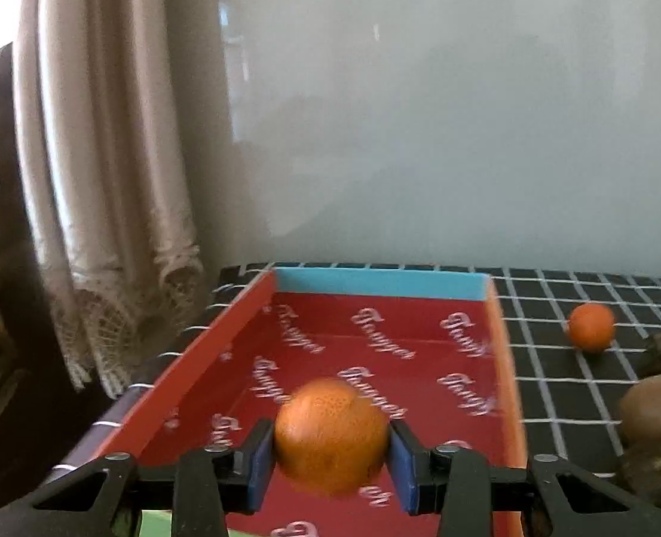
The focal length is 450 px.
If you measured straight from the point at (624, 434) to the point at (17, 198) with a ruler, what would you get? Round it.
28 inches
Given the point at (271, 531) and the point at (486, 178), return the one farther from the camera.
the point at (486, 178)
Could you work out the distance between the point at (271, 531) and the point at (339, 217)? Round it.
16 inches
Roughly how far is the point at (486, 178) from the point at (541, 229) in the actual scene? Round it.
3 inches
